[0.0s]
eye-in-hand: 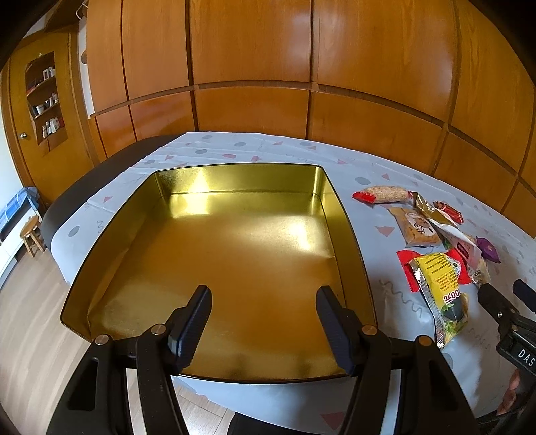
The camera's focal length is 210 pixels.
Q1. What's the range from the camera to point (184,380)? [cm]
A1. Point (184,380) sits about 14.2cm away.

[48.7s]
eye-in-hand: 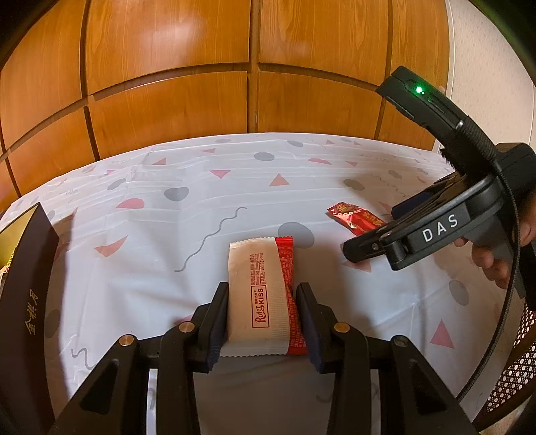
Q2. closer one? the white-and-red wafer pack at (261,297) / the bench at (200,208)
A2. The nearer one is the white-and-red wafer pack.

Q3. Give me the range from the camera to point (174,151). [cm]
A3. Looks like 31.5cm.

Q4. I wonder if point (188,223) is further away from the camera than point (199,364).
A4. yes

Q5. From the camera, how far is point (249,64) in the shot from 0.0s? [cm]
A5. Point (249,64) in the shot from 0.0s sits about 43.1cm away.

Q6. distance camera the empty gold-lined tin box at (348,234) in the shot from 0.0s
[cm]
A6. About 19.1cm from the camera.

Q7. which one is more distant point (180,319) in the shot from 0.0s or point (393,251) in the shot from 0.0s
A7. Point (393,251) in the shot from 0.0s, by depth.

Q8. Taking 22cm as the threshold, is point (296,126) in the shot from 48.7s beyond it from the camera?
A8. yes

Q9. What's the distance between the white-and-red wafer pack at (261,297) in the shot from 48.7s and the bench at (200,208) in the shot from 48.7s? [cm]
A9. 12.4cm or so.

